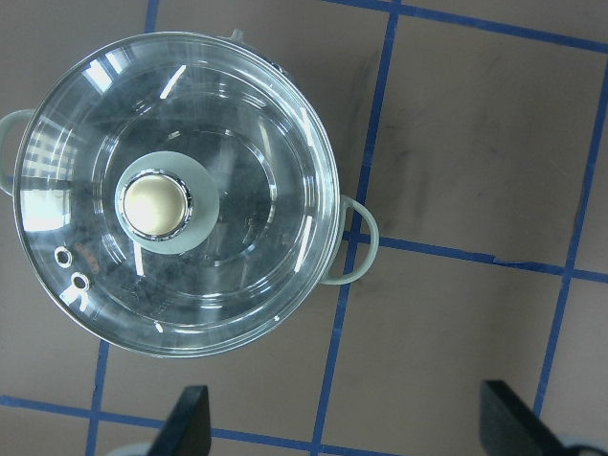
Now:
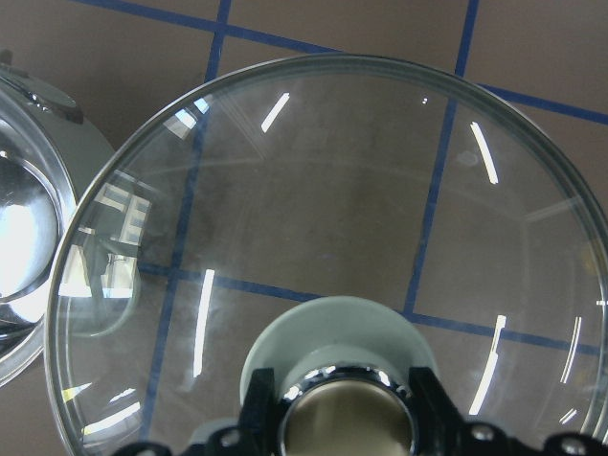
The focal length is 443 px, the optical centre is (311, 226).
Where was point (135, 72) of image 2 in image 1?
[318, 52]
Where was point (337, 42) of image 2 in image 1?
[502, 16]
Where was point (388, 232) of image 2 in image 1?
[547, 193]
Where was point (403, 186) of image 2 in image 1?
[566, 148]
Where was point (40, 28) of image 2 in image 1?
[233, 15]
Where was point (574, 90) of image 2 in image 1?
out of view
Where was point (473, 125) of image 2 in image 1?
out of view
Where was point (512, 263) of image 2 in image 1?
out of view
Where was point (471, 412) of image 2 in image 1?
out of view
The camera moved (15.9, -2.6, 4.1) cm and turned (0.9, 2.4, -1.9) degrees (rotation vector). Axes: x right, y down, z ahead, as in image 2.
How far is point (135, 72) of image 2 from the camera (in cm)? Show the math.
Same point in image 1: (318, 52)
Lens distortion: small
Corrected for the turn = (318, 52) rotated by (-0.9, -2.4, 1.9) degrees = (305, 60)
Parallax in x = 305 - 135 = 170 px
Pixels from centre = 305 - 311 = -6 px
Depth = (focal length × move right - pixels from centre × move ahead) / parallax = (443 × 15.9 - (-6) × 4.1) / 170 = (7043.7 - (-24.6)) / 170 = 7068.3 / 170 = 41.6 cm
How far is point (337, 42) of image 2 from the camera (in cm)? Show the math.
Same point in image 1: (502, 16)
Lens distortion: small
Corrected for the turn = (502, 16) rotated by (-0.9, -2.4, 1.9) degrees = (486, 34)
Parallax in x = 486 - 337 = 149 px
Pixels from centre = 486 - 311 = 175 px
Depth = (focal length × move right - pixels from centre × move ahead) / parallax = (443 × 15.9 - 175 × 4.1) / 149 = (7043.7 - 717.5) / 149 = 6326.2 / 149 = 42.5 cm
